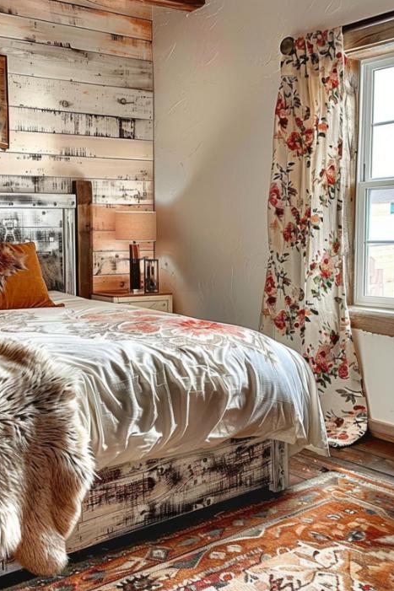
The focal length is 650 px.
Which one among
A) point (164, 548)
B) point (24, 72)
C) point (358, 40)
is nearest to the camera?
point (164, 548)

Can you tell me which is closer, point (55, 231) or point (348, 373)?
point (348, 373)

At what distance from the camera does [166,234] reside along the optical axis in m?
4.93

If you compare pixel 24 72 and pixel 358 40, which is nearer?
pixel 358 40

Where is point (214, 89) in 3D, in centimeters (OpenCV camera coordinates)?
(12, -138, 439)

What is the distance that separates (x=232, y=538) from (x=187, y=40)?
349cm

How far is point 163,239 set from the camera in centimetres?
497

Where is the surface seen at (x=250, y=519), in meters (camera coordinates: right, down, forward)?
(0.20, 0.85, 2.48)

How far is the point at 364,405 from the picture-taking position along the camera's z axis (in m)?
3.55

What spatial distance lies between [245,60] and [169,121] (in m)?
0.86

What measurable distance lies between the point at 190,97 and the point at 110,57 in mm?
652

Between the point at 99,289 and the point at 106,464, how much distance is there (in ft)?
9.16

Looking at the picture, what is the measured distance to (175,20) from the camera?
4.68 m

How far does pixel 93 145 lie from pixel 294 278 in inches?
72.9

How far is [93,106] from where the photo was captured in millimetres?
4615

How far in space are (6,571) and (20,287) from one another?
1.87m

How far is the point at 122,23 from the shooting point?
4735mm

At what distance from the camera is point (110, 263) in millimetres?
4824

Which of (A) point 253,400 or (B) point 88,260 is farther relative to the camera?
(B) point 88,260

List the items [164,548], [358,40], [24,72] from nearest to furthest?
[164,548] → [358,40] → [24,72]

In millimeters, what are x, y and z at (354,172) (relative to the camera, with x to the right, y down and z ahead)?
(877, -685, 3646)

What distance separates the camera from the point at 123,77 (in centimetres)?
476

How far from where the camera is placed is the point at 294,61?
363 cm
